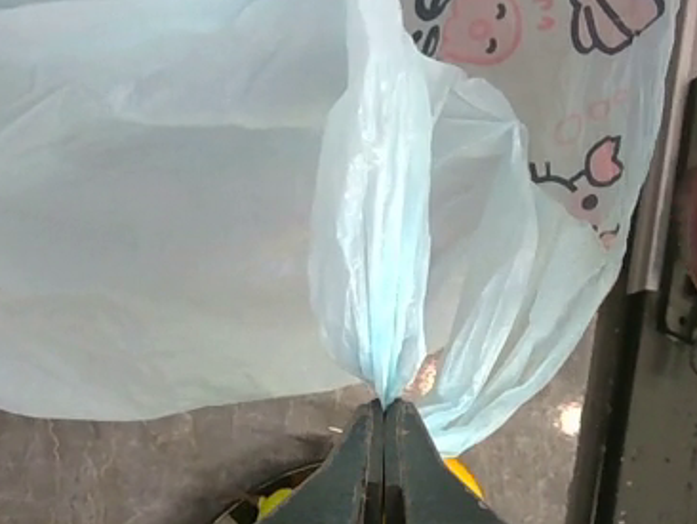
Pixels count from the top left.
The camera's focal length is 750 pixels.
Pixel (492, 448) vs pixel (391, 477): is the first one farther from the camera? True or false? true
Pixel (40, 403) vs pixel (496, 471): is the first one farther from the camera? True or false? false
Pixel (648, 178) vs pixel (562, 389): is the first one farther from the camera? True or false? true
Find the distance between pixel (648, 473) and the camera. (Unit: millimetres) around 472 millimetres
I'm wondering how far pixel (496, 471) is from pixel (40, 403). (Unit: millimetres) around 252 millimetres
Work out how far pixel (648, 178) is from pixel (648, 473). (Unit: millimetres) around 210 millimetres
